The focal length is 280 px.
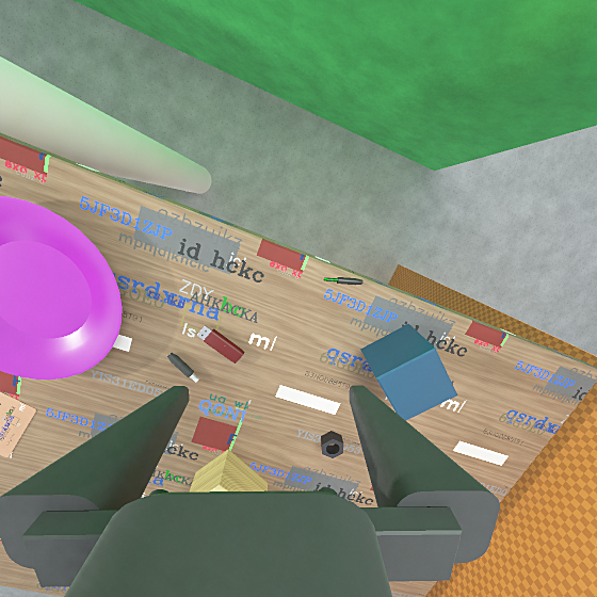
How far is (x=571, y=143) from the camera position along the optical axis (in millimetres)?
956

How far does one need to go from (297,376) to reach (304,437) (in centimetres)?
8.7

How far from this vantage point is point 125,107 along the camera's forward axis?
34.34 inches

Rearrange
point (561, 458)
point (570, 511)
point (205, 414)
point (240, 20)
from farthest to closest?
point (240, 20) → point (561, 458) → point (570, 511) → point (205, 414)

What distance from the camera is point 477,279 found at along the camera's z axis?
1090 millimetres

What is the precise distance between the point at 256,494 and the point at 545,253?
141.6 centimetres

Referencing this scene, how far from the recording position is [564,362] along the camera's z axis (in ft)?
1.065

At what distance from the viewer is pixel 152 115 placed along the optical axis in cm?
88.2

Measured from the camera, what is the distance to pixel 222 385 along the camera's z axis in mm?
315

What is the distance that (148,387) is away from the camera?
1.024 feet

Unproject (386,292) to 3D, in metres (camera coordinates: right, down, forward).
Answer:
(0.092, -0.006, 0.290)

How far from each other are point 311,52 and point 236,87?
15.54 inches

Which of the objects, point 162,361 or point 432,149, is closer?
point 162,361

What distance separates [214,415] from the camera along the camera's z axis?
327 mm

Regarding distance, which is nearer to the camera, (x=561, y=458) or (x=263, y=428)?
(x=263, y=428)

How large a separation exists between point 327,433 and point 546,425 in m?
0.280

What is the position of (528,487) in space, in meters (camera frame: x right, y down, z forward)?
(0.335, 0.276, 0.403)
